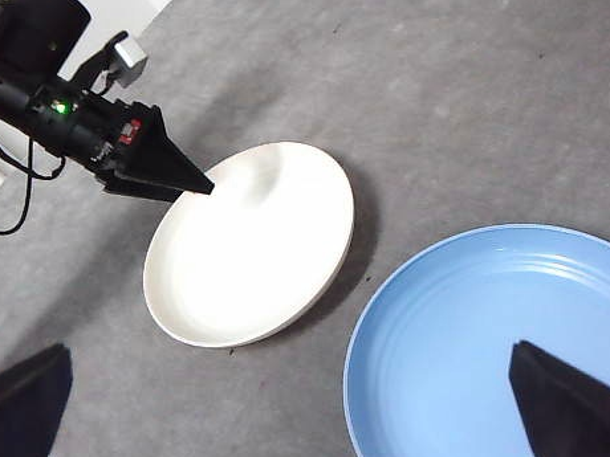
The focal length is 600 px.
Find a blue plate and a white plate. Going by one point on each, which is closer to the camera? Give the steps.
Blue plate: at (434, 424), depth ≈ 36.1 cm
White plate: at (243, 256), depth ≈ 51.5 cm
Depths: 36.1 < 51.5
Answer: blue plate
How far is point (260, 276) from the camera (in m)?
0.490
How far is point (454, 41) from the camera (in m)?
0.552
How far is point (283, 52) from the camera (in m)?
0.667
